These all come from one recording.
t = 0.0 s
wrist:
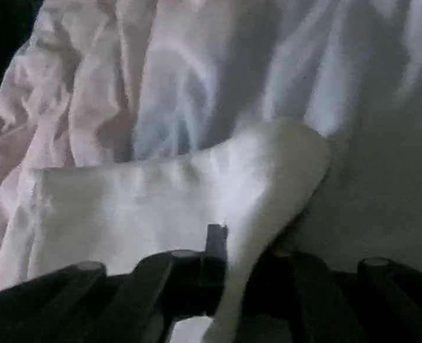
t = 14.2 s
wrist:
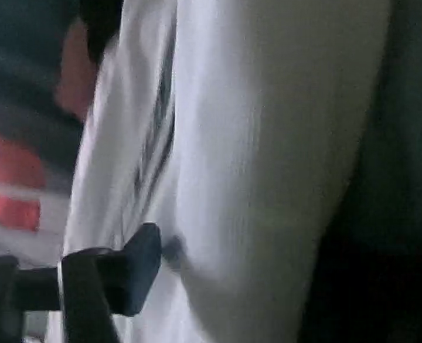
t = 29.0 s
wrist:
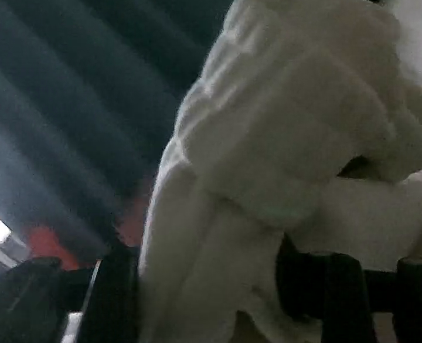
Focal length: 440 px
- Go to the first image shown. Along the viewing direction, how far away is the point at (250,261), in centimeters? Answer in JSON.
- {"answer_cm": 10.0}
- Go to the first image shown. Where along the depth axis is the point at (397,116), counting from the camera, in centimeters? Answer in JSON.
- {"answer_cm": 13.7}
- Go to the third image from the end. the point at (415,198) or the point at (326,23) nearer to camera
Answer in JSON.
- {"answer": "point at (415,198)"}
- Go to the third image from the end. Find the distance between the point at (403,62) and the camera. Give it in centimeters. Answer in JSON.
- {"answer_cm": 14.3}
